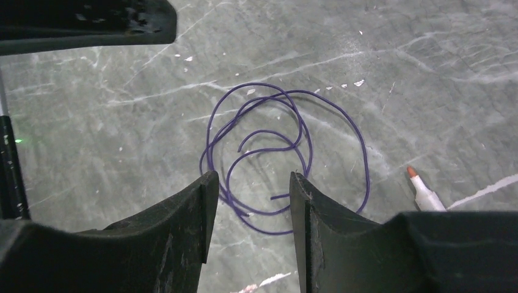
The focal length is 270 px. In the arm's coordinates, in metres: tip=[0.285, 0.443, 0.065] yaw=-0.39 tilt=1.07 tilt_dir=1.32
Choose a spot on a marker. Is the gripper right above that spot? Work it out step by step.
Marker: at (429, 202)
Going straight down, the gripper lands at: (273, 182)
Offset right in the picture ≈ 0.100 m
Offset up in the picture ≈ -0.014 m
Picture right, in the arm's axes = (cos(yaw), sin(yaw)) = (cos(-0.39), sin(-0.39)) = (0.925, -0.380)
Picture up, in the arm's axes = (-sin(yaw), cos(yaw)) = (0.380, 0.925)
Move = offset right · picture right + offset up · picture up = 0.100 · (0.925, -0.380) + (-0.014) · (0.380, 0.925) = (0.087, -0.051) m
Target = tip + move = (0.285, 0.443) + (0.087, -0.051) = (0.372, 0.392) m
Distance to move = √(0.087² + (-0.051)²) = 0.101 m
Lined up (within 0.02 m)? 0.101 ≥ 0.02, so no
